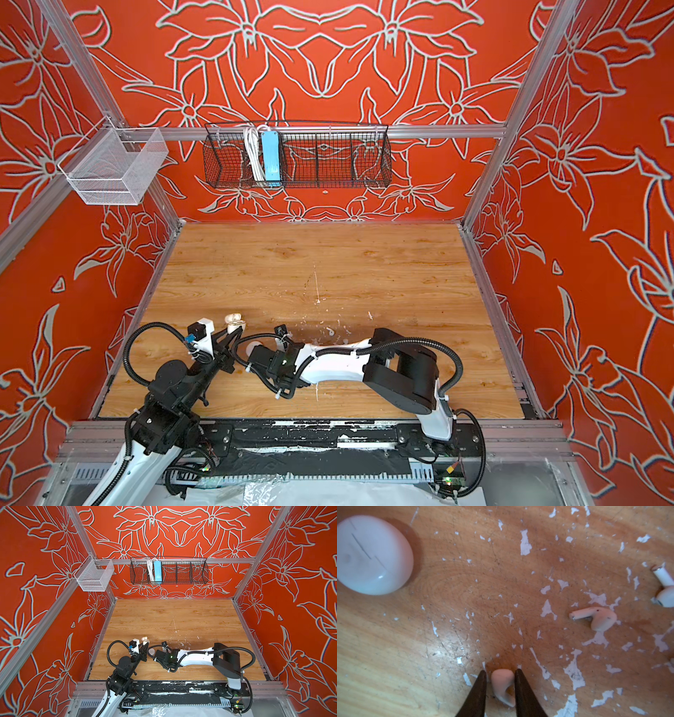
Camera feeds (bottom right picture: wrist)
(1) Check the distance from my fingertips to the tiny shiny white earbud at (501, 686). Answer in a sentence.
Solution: The tiny shiny white earbud at (501, 686) is 0.8 cm away.
